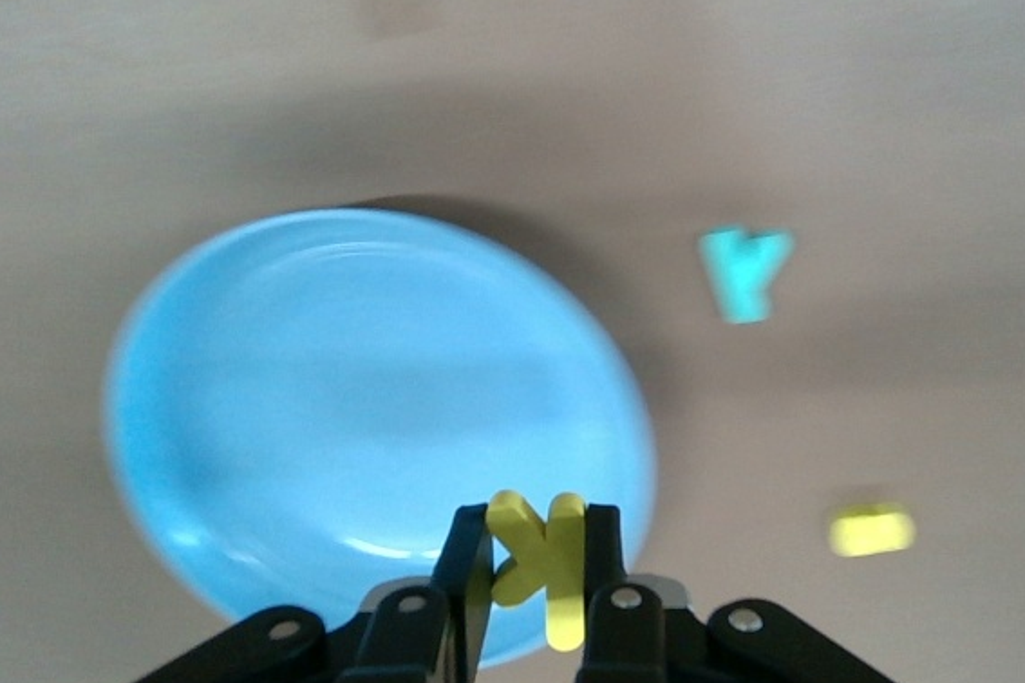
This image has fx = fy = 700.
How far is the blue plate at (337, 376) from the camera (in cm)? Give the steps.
Physical size ≈ 19.3 cm
Edge pixels: (113, 464), (616, 353)
Apparent size = √((616 − 113)² + (464 − 353)²) = 515 px
Distance from the camera = focal length × physical size / apparent size = 700 × 19.3 / 515 = 26.2 cm
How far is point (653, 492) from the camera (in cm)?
28.0
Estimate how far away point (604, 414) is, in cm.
25.3
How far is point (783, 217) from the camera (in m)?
0.241
